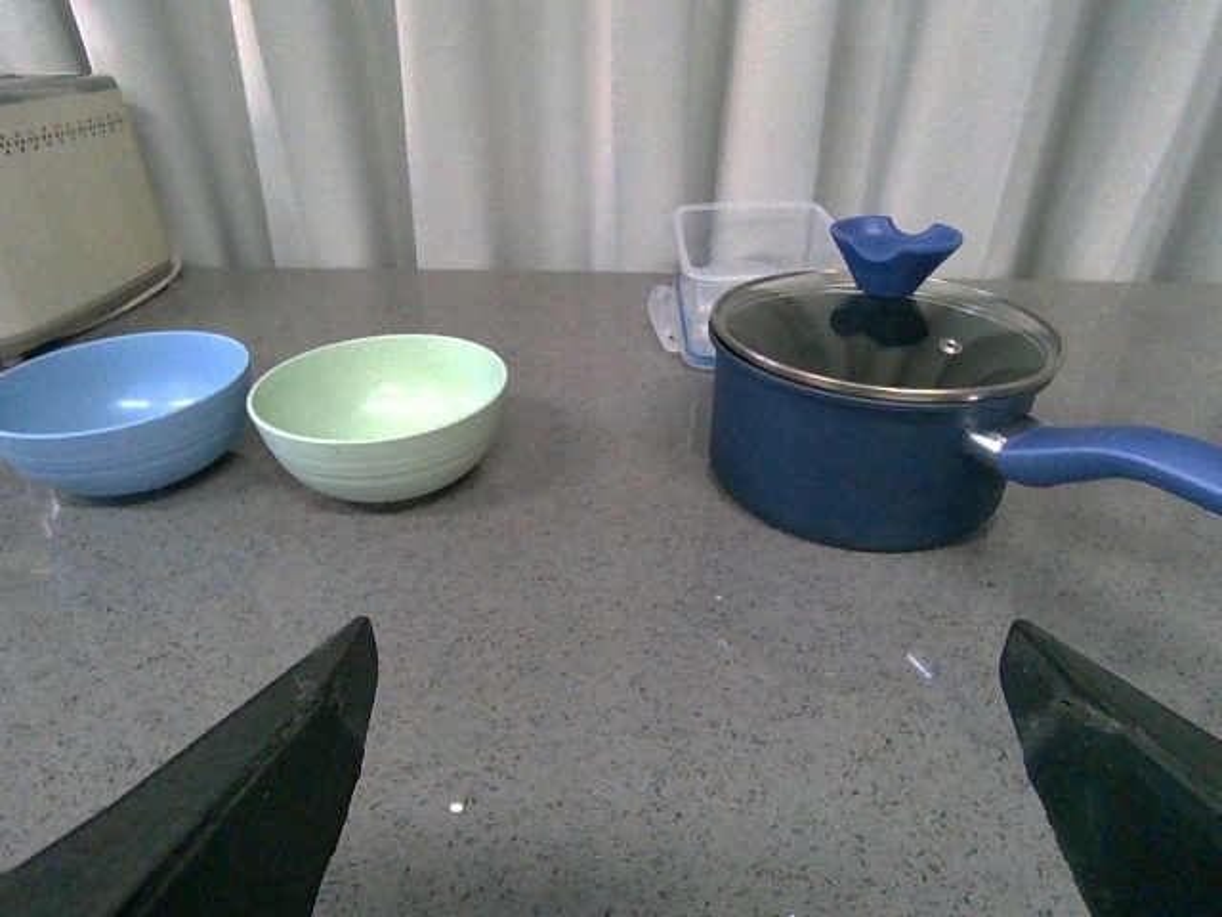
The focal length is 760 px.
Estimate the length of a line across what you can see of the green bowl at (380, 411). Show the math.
Physical size ≈ 12.3 cm
Edges: (251, 419), (499, 419)
Size in pixels = 499 - 251 = 248 px
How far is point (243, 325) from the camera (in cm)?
63.7
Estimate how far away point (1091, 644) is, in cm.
31.5
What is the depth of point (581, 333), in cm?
61.7
